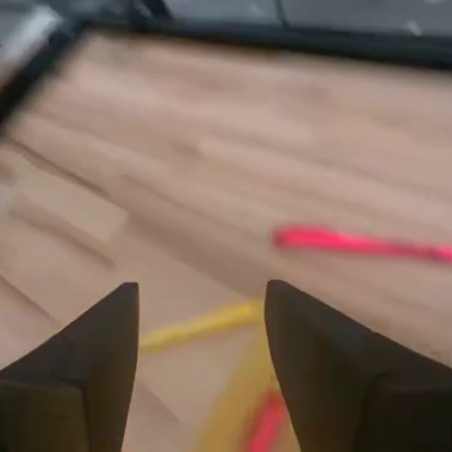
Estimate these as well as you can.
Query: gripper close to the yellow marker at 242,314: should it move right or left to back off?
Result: left
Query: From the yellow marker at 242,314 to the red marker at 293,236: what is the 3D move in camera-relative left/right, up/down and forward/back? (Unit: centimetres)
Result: right: 4.8, up: 6.3, forward: 2.4
